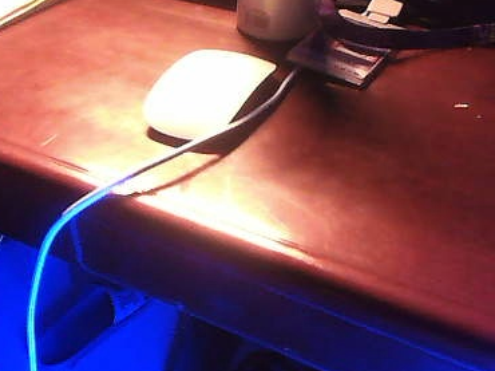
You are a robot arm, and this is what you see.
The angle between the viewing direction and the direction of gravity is 52 deg.
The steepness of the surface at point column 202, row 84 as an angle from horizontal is 5 deg.
